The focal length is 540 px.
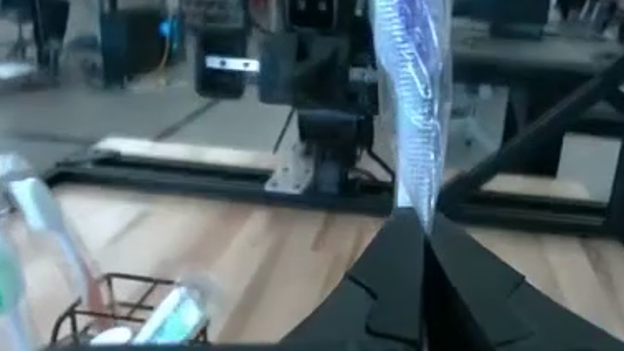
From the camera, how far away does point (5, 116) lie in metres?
3.522

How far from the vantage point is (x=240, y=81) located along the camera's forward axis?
0.474 m

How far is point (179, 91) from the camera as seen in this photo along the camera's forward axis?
164.05 inches

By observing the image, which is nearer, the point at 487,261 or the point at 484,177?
the point at 487,261

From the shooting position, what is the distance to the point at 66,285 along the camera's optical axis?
0.534m

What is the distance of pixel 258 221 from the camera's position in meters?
0.650

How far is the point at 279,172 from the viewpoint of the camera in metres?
0.724

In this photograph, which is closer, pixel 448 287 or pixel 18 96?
pixel 448 287

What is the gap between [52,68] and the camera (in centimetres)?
437.6

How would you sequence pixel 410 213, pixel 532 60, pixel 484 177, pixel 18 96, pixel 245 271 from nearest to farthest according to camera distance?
pixel 410 213 → pixel 245 271 → pixel 484 177 → pixel 532 60 → pixel 18 96

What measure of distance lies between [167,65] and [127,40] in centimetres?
46.7

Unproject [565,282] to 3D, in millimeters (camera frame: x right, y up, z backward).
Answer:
(261, -111, -533)

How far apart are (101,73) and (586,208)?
4202 mm

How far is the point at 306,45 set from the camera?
0.469 m

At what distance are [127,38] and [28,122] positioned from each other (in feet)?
3.457

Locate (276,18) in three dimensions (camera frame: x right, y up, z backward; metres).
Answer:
(-0.030, 0.137, -0.463)

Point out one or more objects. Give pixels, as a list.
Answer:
- clear wrapper (405, 20)
- handle (413, 205)

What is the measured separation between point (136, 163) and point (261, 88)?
1.234 ft
